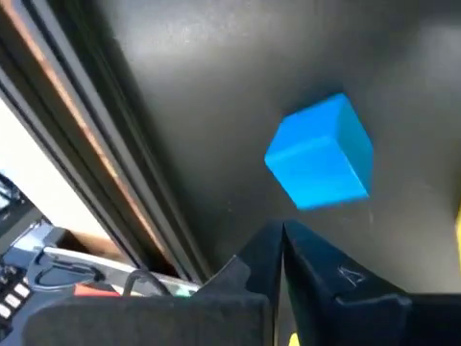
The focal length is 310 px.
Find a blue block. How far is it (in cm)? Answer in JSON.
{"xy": [320, 150], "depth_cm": 10.5}
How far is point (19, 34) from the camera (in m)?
0.153
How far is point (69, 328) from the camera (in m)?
0.036
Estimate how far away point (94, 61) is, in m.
0.137
